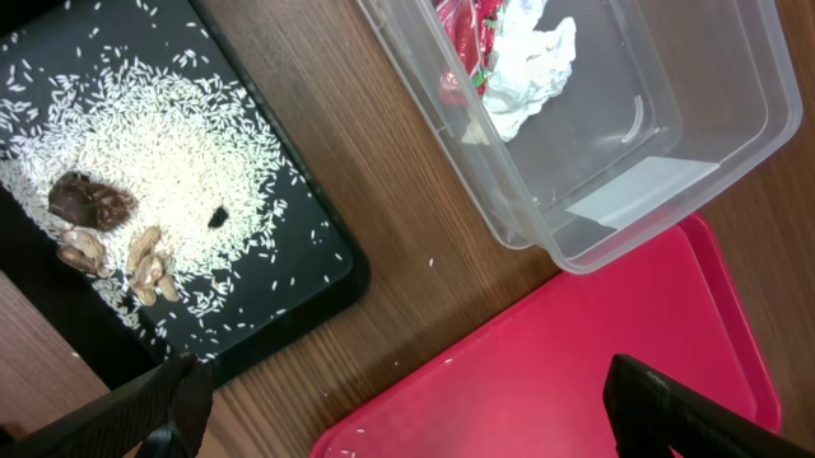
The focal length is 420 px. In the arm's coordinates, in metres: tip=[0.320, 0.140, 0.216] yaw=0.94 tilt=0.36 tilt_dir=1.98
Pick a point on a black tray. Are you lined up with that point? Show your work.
Black tray: pixel (324, 256)
Where the gripper would land: (351, 232)
Offset right in the image ~ -0.021 m
Offset up in the image ~ -0.018 m
Image right, in the arm's axes = (cos(yaw), sin(yaw)) = (cos(0.94), sin(0.94)) = (0.590, 0.808)
Image up, in the arm's axes = (-sin(yaw), cos(yaw)) = (-0.808, 0.590)
Move = offset right * image right + offset up * image up = -0.021 * (0.590, 0.808) + (-0.018) * (-0.808, 0.590) = (0.002, -0.028) m
Goal = tip + move = (0.320, 0.140) + (0.002, -0.028) = (0.322, 0.112) m
Distance to move = sqrt(0.002**2 + (-0.028)**2) = 0.028 m
Lined up (within 0.02 m)? 0.028 >= 0.02, so no
